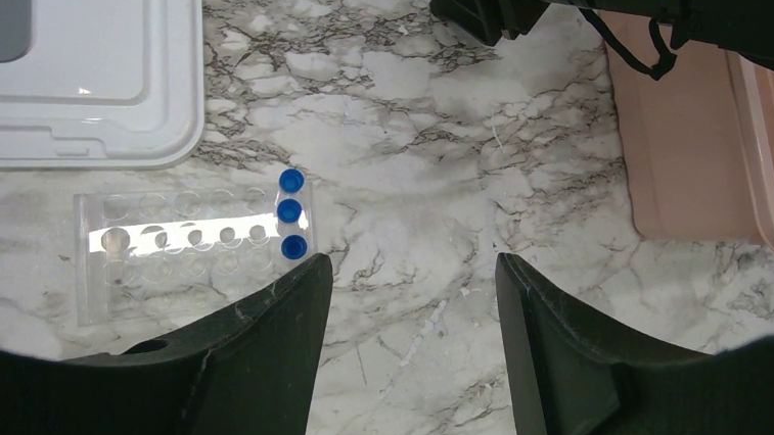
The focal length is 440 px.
Give the horizontal offset in the image from the fingertips to the white lid at pixel x=103, y=89. Answer in a sentence. Answer: I'd say 20.3 cm to the left.
Would a 30 cm advance of the TCP along its approach vector fall short of the white lid at pixel x=103, y=89? Answer: no
